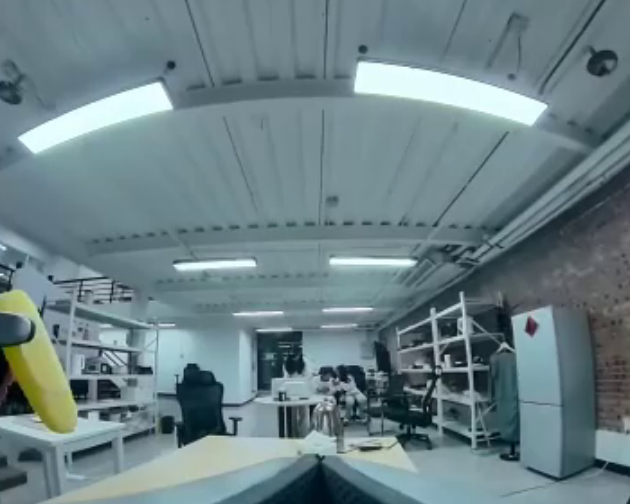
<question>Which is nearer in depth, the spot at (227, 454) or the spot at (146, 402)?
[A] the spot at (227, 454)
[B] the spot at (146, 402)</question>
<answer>[A]</answer>
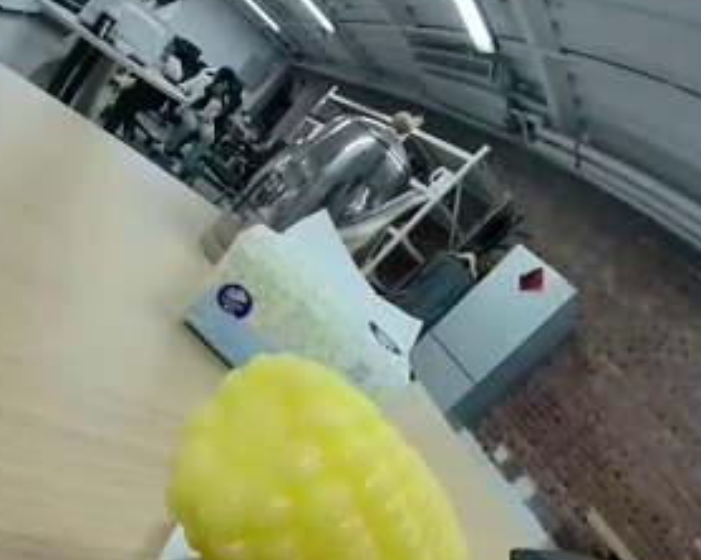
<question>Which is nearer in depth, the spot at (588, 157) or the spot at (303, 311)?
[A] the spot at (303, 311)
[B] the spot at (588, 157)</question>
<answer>[A]</answer>
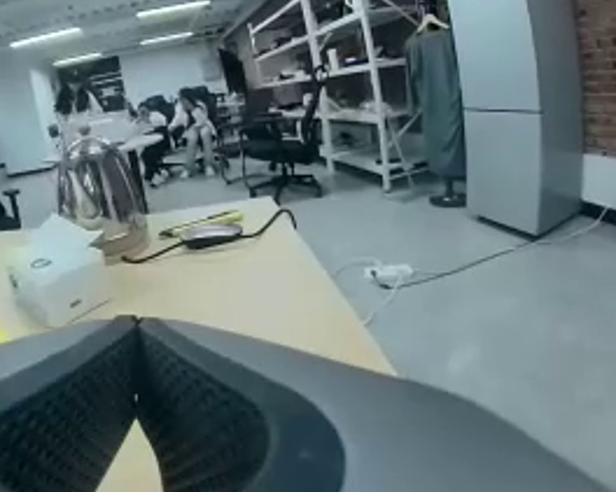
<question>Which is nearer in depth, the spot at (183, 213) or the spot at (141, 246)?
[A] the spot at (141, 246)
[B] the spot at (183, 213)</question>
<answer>[A]</answer>
